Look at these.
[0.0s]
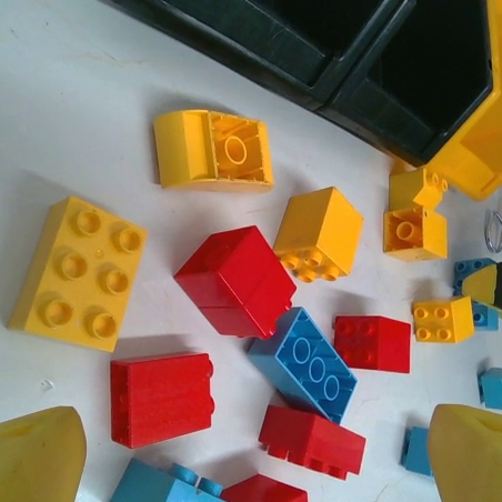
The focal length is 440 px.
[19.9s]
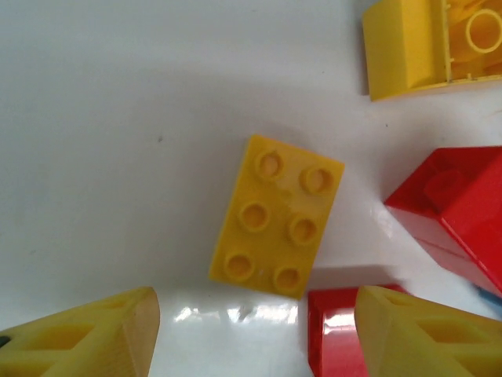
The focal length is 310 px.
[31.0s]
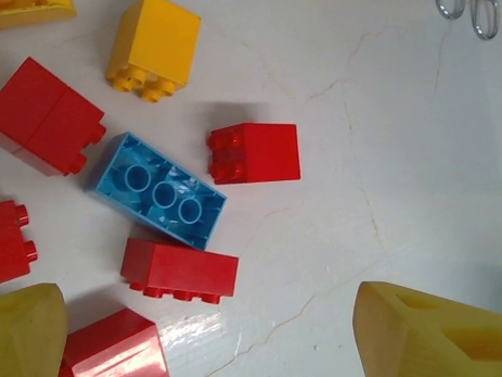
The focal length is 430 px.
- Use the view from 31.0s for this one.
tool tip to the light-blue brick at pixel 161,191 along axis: 0.11 meters.
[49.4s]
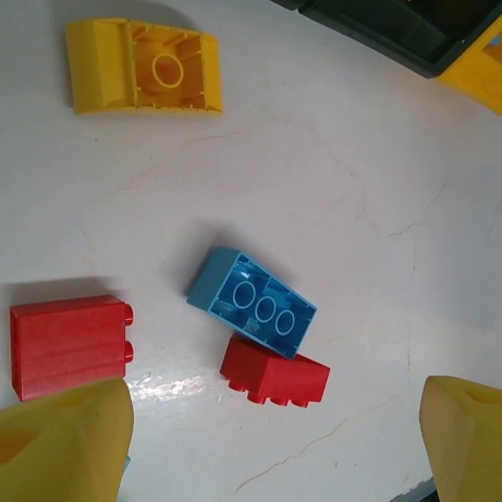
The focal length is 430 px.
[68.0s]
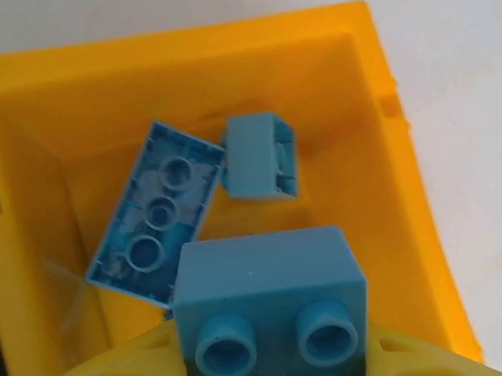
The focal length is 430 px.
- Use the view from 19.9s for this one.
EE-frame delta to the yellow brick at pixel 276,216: Right 0.01 meters; up 0.02 meters; forward 0.01 meters.
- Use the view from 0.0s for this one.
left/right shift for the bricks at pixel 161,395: Left 0.04 meters.
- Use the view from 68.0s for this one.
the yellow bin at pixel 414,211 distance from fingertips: 0.06 meters.
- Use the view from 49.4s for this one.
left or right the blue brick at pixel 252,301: Left.
